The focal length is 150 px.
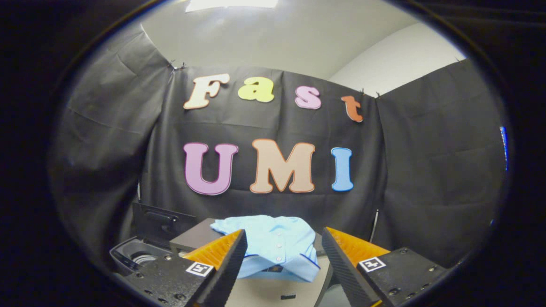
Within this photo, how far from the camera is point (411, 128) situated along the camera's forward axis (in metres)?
0.70

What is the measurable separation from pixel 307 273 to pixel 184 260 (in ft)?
0.92

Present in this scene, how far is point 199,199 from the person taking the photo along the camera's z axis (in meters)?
0.69

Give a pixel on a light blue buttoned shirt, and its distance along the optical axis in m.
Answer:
(275,244), 0.254 m

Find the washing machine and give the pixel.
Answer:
(134, 256)

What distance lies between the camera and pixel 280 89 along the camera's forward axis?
2.879 feet

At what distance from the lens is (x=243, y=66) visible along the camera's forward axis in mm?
899

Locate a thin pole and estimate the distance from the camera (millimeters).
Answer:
(374, 225), 810 millimeters

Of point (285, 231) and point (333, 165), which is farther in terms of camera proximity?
point (333, 165)

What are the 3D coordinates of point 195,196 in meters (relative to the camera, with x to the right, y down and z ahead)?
(-0.407, 0.243, 0.694)

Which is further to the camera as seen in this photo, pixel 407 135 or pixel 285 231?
pixel 407 135

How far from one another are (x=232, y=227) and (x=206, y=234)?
7.9cm

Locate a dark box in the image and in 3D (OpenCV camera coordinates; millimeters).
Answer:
(195, 237), at (-198, 228, 288)

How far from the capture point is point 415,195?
23.53 inches

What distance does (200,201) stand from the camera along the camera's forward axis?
0.69 metres

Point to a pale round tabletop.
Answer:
(272, 298)

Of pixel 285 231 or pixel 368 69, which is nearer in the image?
pixel 285 231

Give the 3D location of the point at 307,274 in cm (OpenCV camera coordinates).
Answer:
(6.3, 28.1, 21.0)

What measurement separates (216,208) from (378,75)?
1.81 metres

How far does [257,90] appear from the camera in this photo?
0.85 meters

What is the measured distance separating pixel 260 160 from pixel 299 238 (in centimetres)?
50.6

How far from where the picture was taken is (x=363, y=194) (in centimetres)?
79.1
